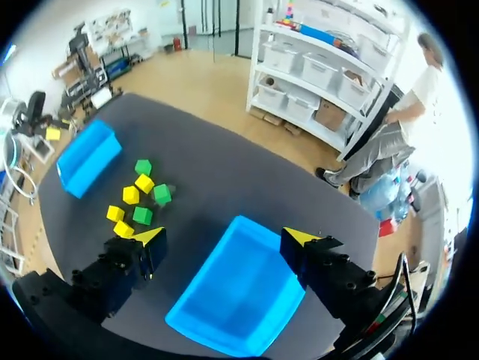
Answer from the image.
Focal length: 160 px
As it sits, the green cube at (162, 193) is 3.2 centimetres tall.
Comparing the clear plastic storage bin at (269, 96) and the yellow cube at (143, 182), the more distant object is the clear plastic storage bin.
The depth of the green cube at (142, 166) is 34.4 centimetres.
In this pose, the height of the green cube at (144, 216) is 3.0 centimetres.
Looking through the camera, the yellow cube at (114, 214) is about 27.8 centimetres away.
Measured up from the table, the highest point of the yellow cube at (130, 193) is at 3.1 centimetres.
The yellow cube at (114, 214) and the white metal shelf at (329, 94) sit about 142.2 centimetres from each other.
